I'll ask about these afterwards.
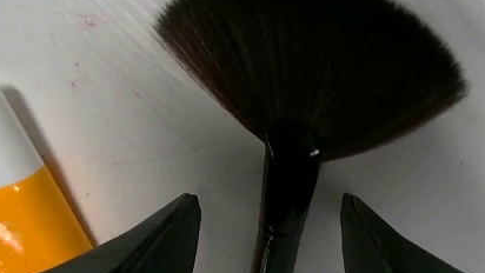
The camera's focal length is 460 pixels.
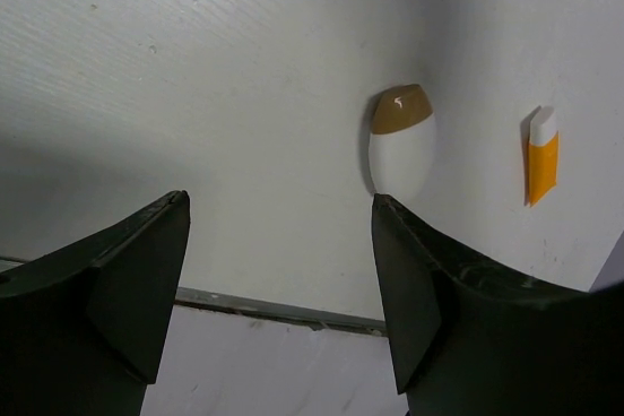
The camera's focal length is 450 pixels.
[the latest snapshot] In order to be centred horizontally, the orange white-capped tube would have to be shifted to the left.
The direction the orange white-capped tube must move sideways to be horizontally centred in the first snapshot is right.
